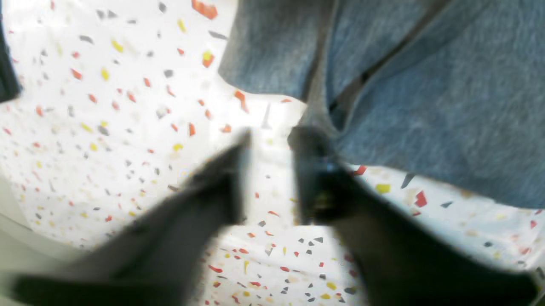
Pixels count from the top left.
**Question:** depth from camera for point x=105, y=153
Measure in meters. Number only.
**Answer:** 0.250

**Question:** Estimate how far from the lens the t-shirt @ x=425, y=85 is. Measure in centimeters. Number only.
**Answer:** 13.6

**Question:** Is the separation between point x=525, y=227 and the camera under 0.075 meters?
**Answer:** no

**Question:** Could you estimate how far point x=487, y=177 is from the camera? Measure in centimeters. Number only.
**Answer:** 15.1

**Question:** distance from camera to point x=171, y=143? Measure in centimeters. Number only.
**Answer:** 22.5

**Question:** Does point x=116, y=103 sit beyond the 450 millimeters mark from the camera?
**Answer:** no

